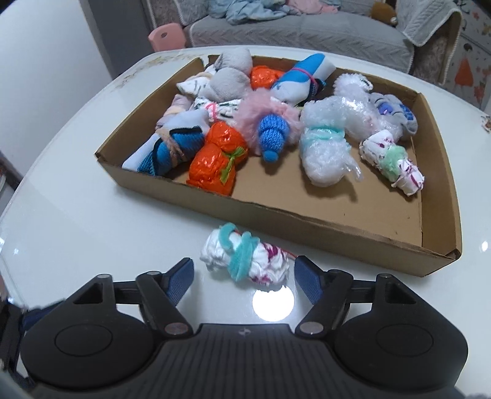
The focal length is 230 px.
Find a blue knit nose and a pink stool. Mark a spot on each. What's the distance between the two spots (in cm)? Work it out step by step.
Blue knit nose: at (273, 129), depth ≈ 18.9 cm
Pink stool: at (168, 36), depth ≈ 85.9 cm
Gap across the image ≈ 89.4 cm
Depth gap = 85.9 - 18.9 = 67.0 cm
Distance = sqrt(gap across the image^2 + depth gap^2) = sqrt(89.4^2 + 67.0^2) = 111.7 cm
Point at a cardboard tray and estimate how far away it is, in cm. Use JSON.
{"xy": [365, 220], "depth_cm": 17.1}
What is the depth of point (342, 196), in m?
0.186
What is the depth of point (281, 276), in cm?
14.7
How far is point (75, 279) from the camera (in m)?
0.177
